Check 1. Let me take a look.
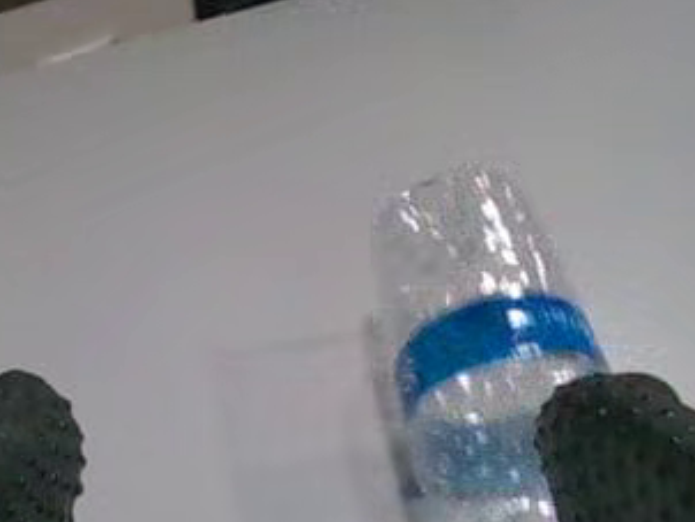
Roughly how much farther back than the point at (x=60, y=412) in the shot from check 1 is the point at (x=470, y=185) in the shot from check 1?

Approx. 0.166m.

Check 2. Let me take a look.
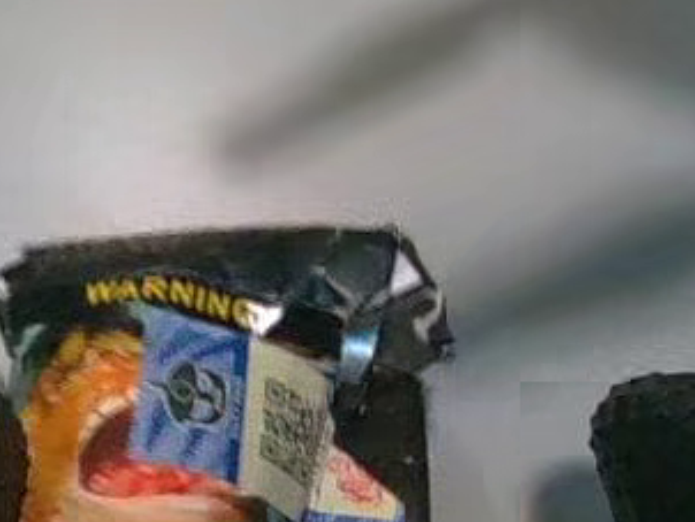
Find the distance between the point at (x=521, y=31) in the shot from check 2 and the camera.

Approx. 0.186m.

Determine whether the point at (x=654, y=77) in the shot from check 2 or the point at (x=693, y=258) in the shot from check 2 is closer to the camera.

The point at (x=693, y=258) in the shot from check 2.

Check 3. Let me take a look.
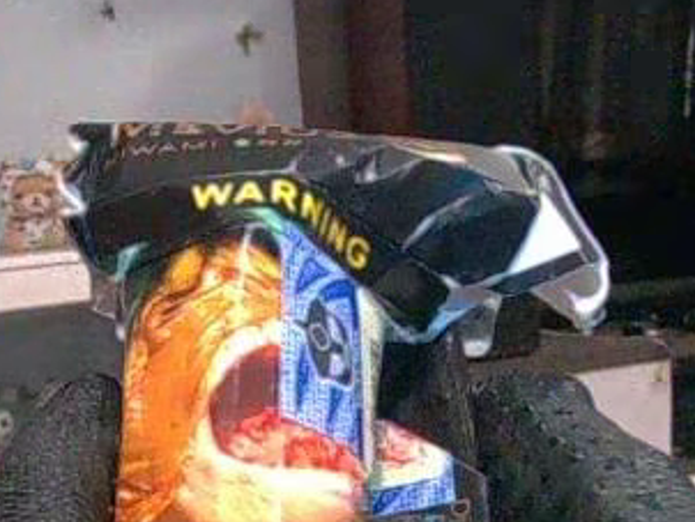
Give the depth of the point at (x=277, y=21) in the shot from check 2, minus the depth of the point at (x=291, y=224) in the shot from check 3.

0.102m.

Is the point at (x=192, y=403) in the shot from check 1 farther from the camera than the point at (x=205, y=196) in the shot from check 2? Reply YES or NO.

YES.

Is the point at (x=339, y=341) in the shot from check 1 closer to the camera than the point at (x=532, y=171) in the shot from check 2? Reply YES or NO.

NO.

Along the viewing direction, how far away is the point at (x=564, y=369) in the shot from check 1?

Approx. 0.209m.

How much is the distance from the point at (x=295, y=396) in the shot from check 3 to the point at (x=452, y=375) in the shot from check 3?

Approx. 0.021m.

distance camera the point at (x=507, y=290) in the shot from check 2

Approx. 0.145m.

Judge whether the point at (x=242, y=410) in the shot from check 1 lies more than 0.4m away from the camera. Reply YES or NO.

NO.

